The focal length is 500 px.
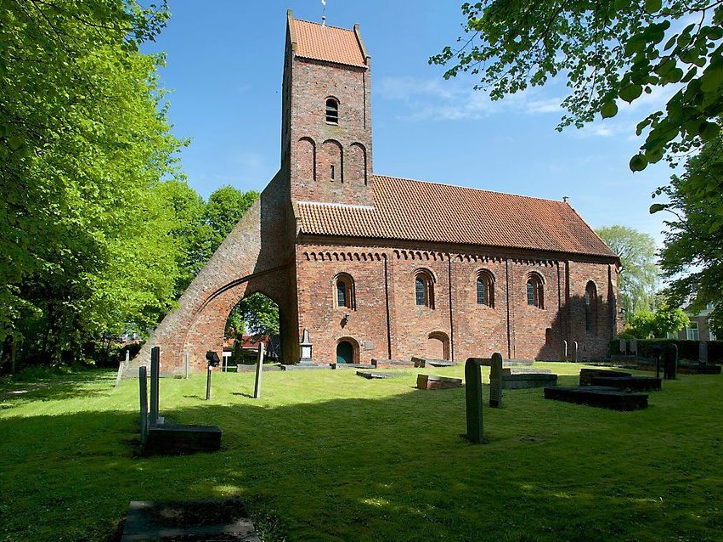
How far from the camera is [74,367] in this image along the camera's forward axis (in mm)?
29219

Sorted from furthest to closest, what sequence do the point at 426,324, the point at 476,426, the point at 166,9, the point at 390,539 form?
the point at 426,324 > the point at 166,9 > the point at 476,426 > the point at 390,539

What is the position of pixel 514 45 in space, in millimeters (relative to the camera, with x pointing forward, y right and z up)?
(7511, 2306, 3397)

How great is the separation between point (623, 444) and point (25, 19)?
424 inches

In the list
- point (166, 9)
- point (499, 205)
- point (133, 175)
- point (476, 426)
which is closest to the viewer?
point (476, 426)

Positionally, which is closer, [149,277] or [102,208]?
[102,208]

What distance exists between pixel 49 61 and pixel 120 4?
5.31ft

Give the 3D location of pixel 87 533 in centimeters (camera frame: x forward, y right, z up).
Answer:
(417, -224, -215)

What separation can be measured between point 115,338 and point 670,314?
37.2 metres

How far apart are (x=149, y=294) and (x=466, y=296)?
679 inches

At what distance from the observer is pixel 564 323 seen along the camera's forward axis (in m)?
30.6

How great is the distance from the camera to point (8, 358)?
22.1 metres

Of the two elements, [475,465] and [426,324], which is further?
[426,324]

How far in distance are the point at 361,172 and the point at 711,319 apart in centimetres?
1804

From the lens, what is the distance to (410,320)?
88.1 ft

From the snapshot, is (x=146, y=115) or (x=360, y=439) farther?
(x=146, y=115)

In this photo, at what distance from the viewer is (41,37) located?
296 inches

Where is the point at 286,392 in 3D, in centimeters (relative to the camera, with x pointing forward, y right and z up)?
(1366, -202, -328)

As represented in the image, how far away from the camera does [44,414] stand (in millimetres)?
11352

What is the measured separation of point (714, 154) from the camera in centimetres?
841

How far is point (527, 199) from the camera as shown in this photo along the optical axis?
116 ft

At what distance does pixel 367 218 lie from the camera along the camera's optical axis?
27.2 m

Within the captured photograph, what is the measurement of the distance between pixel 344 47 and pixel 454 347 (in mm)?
18592
